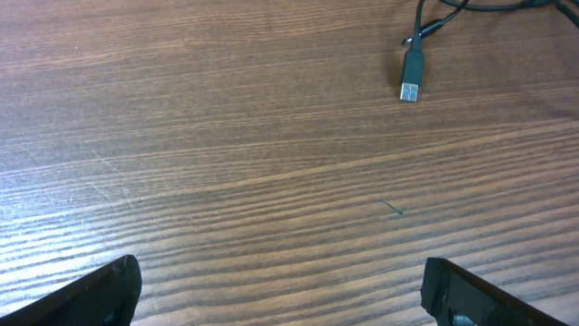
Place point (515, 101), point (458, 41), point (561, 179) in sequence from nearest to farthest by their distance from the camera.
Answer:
point (561, 179)
point (515, 101)
point (458, 41)

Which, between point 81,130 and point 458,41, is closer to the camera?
point 81,130

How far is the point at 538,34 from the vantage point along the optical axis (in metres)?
0.258

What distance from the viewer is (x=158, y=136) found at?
0.211m

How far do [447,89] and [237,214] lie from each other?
0.609ft

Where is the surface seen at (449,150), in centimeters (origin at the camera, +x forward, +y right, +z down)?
(21.3, 11.4, -0.9)

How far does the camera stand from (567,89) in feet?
0.775

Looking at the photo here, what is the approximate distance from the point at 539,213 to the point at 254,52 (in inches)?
9.20

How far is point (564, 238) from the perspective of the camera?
19.1cm

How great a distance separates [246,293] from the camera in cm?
17.4

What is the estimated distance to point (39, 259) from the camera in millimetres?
177

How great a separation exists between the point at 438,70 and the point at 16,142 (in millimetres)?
319

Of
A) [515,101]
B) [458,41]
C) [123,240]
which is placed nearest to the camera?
[123,240]

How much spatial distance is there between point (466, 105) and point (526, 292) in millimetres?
131

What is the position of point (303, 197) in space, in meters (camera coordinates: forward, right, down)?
(0.197, 0.009, 0.022)

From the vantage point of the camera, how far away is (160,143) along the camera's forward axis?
209mm

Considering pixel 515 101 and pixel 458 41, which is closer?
pixel 515 101

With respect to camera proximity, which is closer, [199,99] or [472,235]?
[472,235]

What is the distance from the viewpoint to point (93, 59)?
0.772ft

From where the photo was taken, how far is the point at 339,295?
175 mm

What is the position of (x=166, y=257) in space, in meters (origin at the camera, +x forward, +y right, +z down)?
(0.180, -0.074, 0.057)

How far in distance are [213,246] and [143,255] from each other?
0.140ft

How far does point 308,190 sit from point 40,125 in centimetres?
19.8
